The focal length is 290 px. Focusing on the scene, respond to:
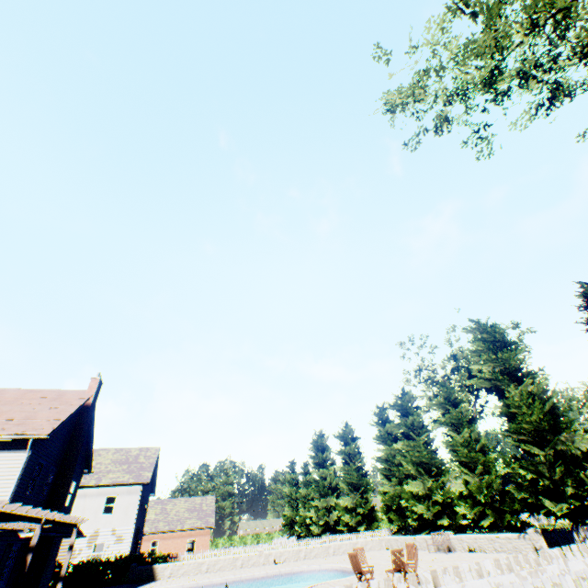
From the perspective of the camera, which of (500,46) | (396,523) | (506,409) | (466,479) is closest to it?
(500,46)

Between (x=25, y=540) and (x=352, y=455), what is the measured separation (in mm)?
29518

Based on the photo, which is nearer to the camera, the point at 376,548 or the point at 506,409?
the point at 506,409

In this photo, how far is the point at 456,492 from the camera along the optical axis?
20781mm

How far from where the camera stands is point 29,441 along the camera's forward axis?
15.3 metres

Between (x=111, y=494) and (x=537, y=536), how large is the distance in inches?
1343

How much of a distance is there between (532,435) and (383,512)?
16.2 m

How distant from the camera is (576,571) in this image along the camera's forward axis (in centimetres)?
503

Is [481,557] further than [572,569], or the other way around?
[481,557]

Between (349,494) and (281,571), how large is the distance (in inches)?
659

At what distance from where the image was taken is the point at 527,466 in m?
16.8

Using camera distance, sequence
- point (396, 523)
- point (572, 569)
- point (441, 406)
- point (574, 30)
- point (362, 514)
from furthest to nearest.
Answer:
1. point (362, 514)
2. point (396, 523)
3. point (441, 406)
4. point (574, 30)
5. point (572, 569)

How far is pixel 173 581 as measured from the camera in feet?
62.6

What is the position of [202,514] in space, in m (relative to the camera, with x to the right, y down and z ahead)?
(-14.58, 35.11, 46.91)

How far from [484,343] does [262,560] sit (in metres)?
23.6

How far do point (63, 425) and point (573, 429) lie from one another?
99.7 ft

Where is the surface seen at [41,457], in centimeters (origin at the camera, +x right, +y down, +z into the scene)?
(-1386, 896, 1616)

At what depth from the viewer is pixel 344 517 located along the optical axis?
102 ft

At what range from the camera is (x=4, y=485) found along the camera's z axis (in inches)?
554

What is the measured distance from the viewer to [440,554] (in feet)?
60.0

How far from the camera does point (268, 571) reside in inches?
730

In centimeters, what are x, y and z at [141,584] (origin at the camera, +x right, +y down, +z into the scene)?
(-986, 1875, 1895)

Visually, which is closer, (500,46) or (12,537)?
(500,46)
